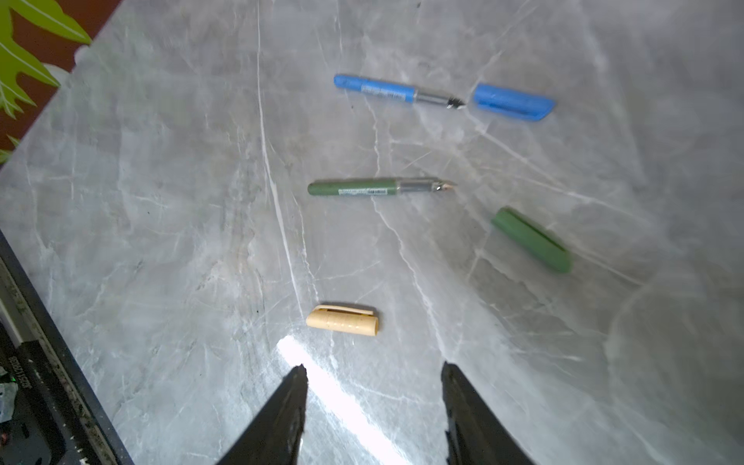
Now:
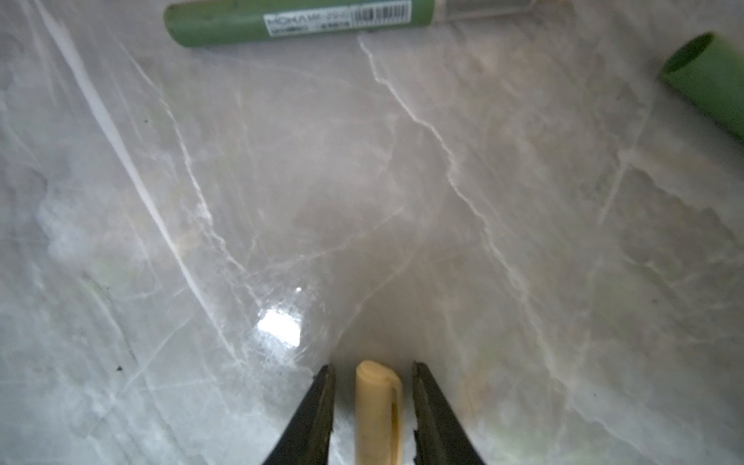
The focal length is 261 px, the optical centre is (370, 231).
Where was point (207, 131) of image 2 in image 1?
[312, 222]
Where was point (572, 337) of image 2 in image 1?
[454, 336]
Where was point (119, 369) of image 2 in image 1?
[257, 311]
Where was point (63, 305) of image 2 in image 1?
[246, 280]
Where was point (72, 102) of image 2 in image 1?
[271, 208]
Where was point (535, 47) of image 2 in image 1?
[438, 205]
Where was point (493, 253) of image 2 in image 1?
[417, 287]
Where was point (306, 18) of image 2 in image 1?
[351, 191]
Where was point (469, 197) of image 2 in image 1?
[408, 261]
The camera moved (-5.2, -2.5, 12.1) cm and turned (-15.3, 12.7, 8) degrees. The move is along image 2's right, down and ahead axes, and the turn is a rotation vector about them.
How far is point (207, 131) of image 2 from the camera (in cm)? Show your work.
Same point in image 1: (312, 222)
Lens distortion: small
Corrected for the turn = (312, 222) rotated by (15.3, -12.7, -8) degrees = (237, 160)
Parallax in x = 237 - 207 = 30 px
Pixels from centre = 237 - 370 = -133 px
Depth = (focal length * move right - pixels from centre * move ahead) / parallax = (261 * (-5.2) - (-133) * 12.1) / 30 = (-1357.2 - (-1609.3)) / 30 = 252.1 / 30 = 8.4 cm
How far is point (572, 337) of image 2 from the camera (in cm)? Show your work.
Same point in image 1: (454, 336)
Lens distortion: small, but non-square pixels can throw off triangulation
Depth by eye: about 9.6 cm
